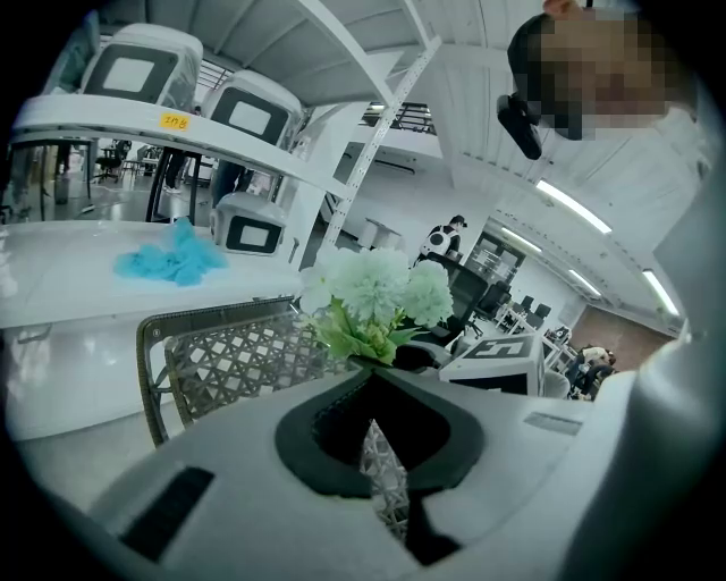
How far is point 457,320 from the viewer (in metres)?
1.043

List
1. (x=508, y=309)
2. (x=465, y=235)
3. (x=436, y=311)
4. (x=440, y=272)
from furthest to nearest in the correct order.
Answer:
(x=508, y=309)
(x=465, y=235)
(x=440, y=272)
(x=436, y=311)

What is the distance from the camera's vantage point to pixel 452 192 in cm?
345.8

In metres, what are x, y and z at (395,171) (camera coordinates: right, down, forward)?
(0.690, -3.009, 3.900)

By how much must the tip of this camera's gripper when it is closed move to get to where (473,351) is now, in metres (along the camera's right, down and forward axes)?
(0.081, 0.000, 0.017)

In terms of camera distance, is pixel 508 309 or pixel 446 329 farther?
pixel 508 309

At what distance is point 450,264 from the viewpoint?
116.2cm

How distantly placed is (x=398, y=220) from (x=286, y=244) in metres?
3.697

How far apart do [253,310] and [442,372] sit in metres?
0.429

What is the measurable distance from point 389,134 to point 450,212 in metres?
2.210

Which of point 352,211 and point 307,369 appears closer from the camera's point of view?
point 307,369

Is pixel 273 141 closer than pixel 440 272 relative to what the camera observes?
No

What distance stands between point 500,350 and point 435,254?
122.0 cm

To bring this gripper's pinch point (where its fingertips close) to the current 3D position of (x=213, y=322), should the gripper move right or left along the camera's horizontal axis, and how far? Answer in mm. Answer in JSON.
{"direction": "left", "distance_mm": 334}

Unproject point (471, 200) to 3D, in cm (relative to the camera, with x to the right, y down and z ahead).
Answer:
(234.9, -201.7, 332.6)

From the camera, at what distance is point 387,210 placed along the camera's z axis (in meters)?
4.155

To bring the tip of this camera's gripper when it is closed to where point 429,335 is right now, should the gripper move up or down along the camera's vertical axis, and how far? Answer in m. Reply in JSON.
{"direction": "down", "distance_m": 0.277}

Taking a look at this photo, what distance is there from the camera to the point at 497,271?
4.186 metres

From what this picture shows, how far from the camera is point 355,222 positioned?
458.8 centimetres

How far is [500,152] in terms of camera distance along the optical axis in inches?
69.69

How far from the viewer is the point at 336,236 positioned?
0.697m

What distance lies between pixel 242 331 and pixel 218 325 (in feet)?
0.176

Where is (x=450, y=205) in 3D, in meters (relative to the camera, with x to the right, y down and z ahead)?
(1.907, -1.912, 3.528)

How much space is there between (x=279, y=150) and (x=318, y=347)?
508mm

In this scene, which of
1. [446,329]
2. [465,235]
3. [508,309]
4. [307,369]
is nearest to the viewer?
[307,369]

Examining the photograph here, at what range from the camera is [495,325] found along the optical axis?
4328mm

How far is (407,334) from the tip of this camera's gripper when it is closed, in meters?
0.091
